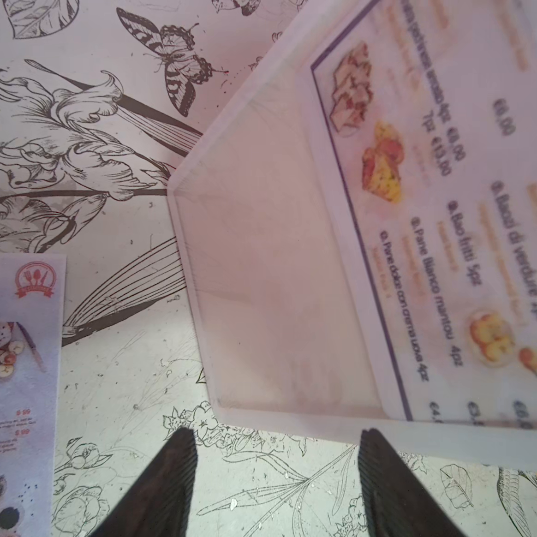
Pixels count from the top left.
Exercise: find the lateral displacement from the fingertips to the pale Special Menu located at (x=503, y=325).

2.5 inches right

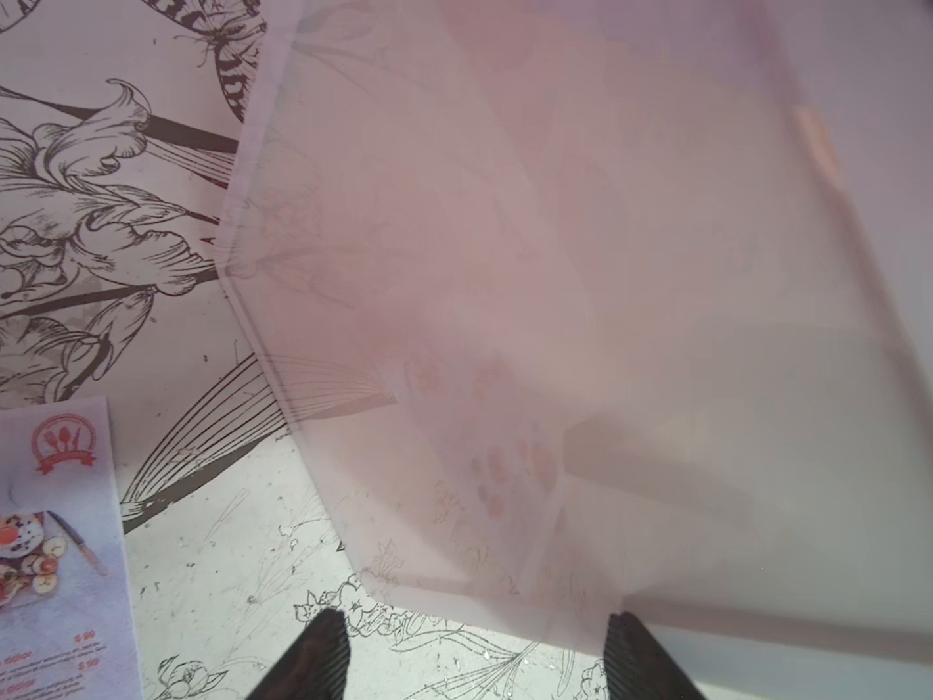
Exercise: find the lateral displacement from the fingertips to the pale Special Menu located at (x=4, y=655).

7.0 inches left

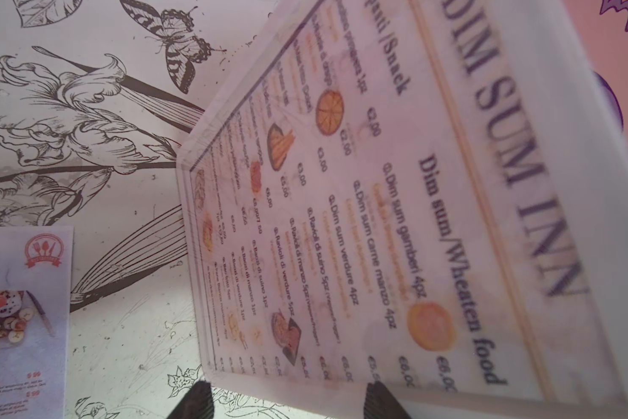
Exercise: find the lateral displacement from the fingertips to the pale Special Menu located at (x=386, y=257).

1.2 inches right

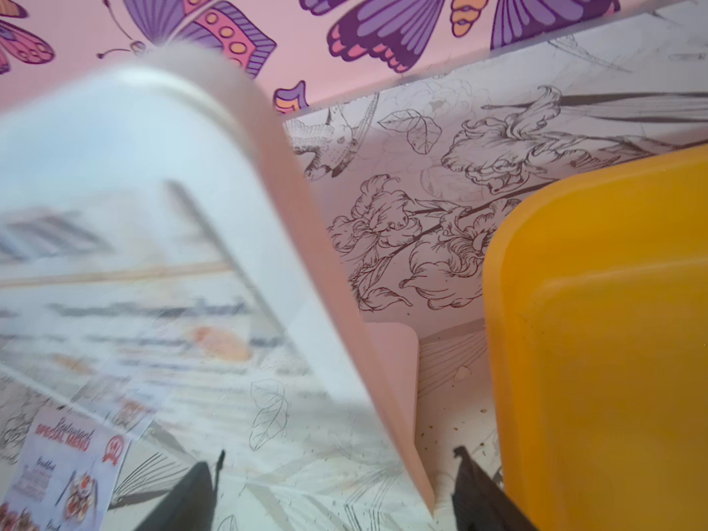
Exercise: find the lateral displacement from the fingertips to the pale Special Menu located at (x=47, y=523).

9.6 inches left

